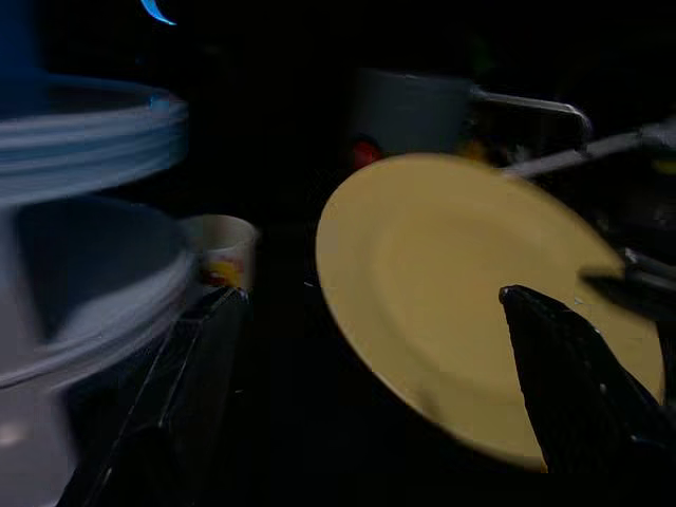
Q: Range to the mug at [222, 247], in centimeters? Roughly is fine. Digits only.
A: 43
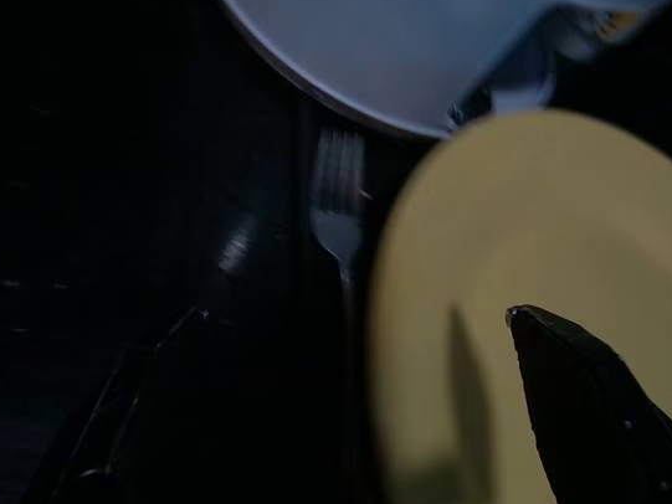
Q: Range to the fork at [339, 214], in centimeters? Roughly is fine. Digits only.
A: 22
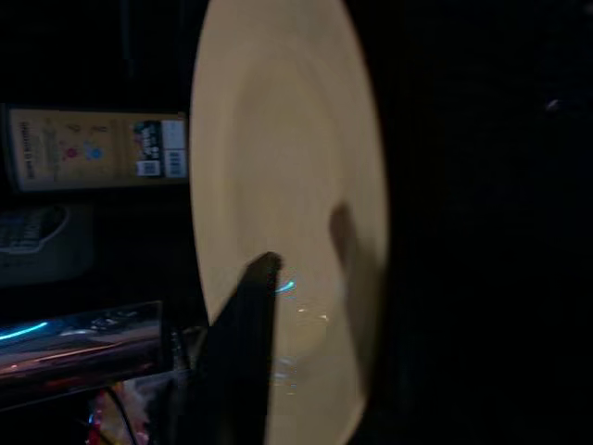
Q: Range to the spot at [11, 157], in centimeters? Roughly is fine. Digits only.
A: 30
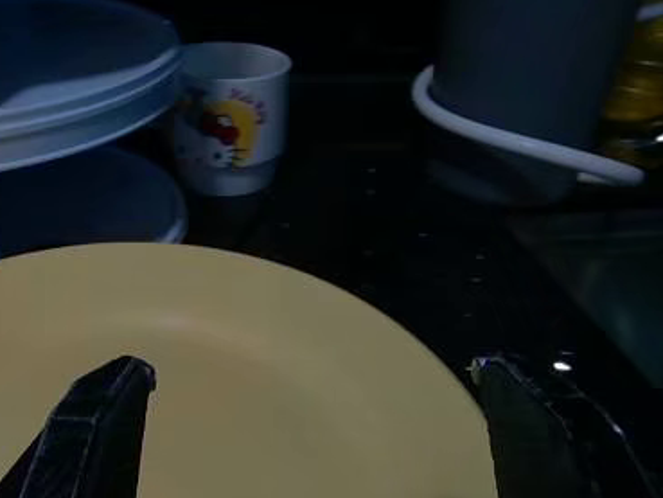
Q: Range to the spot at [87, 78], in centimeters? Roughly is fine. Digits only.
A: 32
